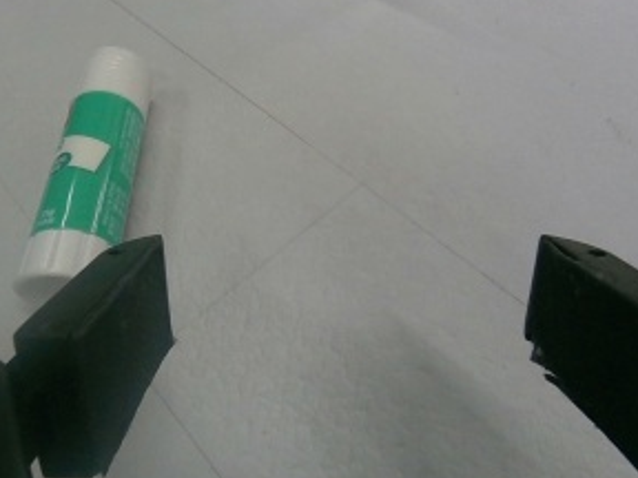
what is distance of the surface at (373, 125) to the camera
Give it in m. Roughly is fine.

Approximately 0.19 metres

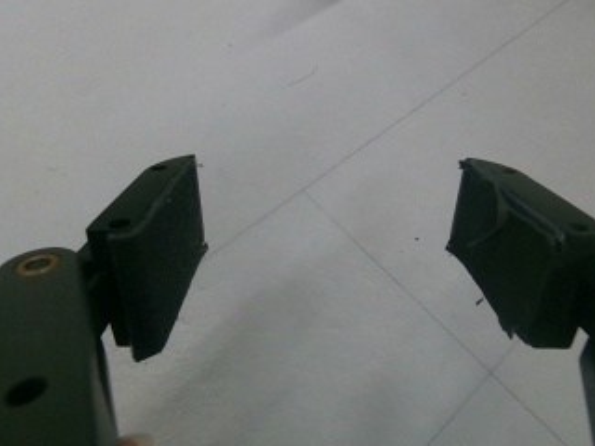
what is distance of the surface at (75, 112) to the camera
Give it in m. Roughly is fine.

Approximately 0.18 metres

